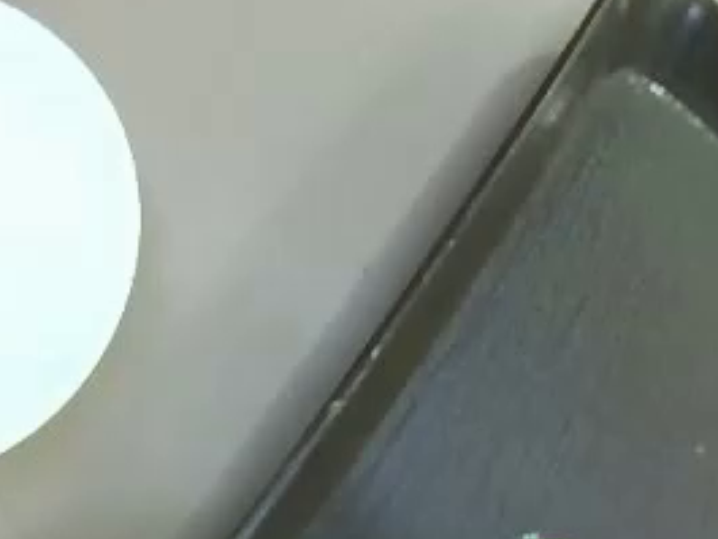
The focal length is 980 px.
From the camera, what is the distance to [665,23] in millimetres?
289

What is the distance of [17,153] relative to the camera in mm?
199

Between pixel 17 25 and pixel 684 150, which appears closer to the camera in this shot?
pixel 17 25

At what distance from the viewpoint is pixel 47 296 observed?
0.196 meters

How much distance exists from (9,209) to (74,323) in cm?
2.8

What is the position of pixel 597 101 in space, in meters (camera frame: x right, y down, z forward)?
(0.074, -0.051, 0.294)

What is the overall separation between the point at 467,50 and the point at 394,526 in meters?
0.139

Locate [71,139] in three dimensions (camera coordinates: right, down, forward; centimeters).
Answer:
(-6.1, -2.8, 20.2)

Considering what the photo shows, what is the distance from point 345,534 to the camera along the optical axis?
0.249 meters

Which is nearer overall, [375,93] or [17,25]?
[17,25]

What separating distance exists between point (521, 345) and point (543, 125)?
0.061m

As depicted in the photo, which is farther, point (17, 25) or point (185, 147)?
point (185, 147)

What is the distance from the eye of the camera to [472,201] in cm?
24.6

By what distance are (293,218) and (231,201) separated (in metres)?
0.017

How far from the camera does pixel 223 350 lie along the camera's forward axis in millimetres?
253

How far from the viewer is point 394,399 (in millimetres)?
258

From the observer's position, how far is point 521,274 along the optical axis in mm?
275

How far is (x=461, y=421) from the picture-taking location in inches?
10.34

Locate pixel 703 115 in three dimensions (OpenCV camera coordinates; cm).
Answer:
(11.2, -4.9, 30.3)

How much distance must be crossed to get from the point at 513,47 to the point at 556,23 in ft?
0.063

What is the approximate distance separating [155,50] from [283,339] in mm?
87
